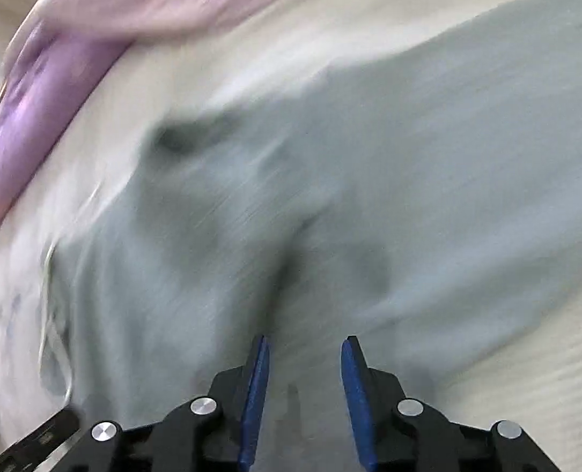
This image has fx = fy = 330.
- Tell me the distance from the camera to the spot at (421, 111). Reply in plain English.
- In camera coordinates, the spot at (421, 111) has a depth of 8.1 in.
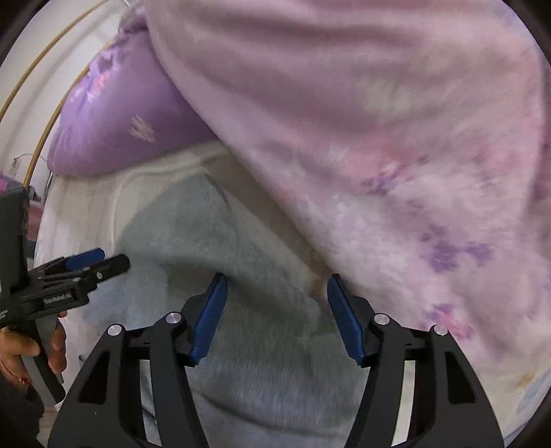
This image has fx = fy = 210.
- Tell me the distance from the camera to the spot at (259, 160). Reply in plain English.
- In camera coordinates, the spot at (259, 160) has a depth of 5.4 in.
